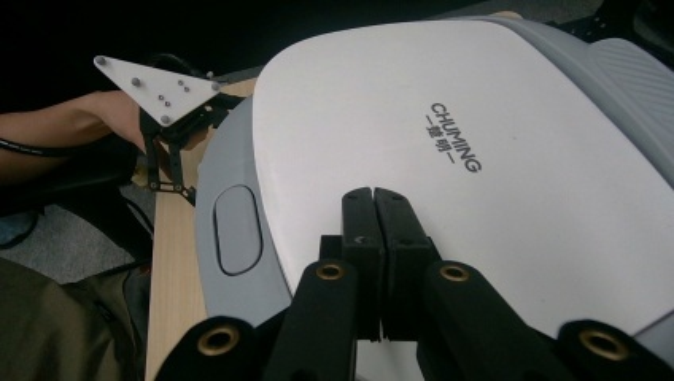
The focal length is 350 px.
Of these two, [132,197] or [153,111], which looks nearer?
[153,111]

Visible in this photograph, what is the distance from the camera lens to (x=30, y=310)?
1.319ft

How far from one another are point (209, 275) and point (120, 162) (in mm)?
418

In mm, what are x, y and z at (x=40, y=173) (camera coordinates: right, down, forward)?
(-396, -22, 459)

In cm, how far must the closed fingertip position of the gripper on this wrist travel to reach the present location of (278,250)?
3.0

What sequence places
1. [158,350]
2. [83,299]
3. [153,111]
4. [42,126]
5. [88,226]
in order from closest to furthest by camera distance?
1. [153,111]
2. [158,350]
3. [42,126]
4. [83,299]
5. [88,226]

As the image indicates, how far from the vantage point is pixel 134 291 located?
49.0cm

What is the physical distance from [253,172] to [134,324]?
1.425 feet

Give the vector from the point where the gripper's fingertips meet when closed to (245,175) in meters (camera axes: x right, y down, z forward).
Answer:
(-0.051, -0.013, 0.048)

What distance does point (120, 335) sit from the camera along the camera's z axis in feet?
1.52

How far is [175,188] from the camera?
35.5 centimetres

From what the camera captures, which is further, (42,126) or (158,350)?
(42,126)

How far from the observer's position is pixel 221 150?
0.17m

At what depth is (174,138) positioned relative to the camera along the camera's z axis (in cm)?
34.6

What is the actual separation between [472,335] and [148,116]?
363 millimetres

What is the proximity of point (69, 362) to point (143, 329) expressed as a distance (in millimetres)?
83

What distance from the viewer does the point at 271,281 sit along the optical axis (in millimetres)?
133

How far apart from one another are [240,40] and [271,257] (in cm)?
136.5

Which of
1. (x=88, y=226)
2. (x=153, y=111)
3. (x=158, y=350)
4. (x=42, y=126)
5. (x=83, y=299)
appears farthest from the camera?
(x=88, y=226)

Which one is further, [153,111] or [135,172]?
[135,172]

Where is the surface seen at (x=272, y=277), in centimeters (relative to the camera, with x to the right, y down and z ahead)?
(-2.5, 3.4, 13.4)

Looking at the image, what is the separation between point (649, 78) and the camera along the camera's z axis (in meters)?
0.15

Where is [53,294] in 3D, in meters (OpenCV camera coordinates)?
(-0.356, 0.131, 0.431)

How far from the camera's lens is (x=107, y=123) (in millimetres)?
385

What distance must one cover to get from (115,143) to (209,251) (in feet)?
1.42

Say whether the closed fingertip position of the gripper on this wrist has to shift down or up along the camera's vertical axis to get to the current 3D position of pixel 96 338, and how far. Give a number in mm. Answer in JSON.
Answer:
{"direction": "down", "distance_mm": 181}

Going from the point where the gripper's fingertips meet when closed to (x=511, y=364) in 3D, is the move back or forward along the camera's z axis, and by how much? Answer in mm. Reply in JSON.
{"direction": "back", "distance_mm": 66}
